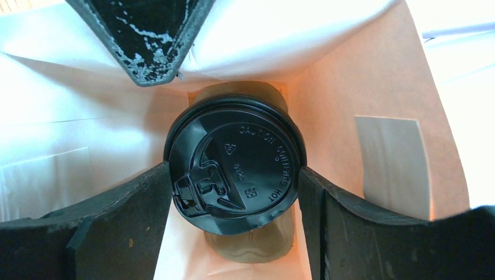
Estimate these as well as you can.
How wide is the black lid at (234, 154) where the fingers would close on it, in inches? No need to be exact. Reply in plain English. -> Around 3 inches across.
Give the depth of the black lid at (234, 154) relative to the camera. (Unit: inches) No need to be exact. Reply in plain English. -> Estimated at 5 inches.
